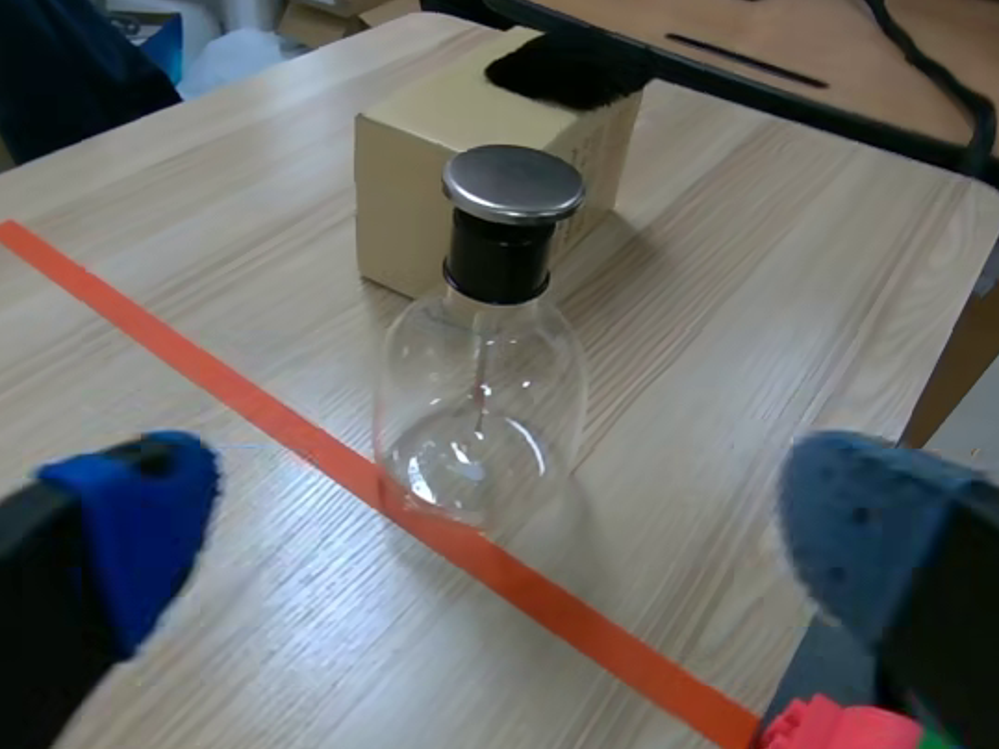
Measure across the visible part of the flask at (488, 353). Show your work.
Real size ≈ 15.8 cm
Endpoints: (461, 519), (522, 148)
Size in the image = √((522 − 461)² + (519 − 148)²) = 376 px
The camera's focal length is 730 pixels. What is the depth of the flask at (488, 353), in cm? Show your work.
Distance = focal length × real size ÷ size in the image = 730 × 15.8 ÷ 376 = 30.7 cm
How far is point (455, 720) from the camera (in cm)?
27.4
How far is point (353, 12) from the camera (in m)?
2.172
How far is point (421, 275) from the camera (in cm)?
42.4
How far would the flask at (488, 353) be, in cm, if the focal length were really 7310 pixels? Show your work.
Distance = focal length × real size ÷ size in the image = 7310 × 15.8 ÷ 376 = 307.2 cm
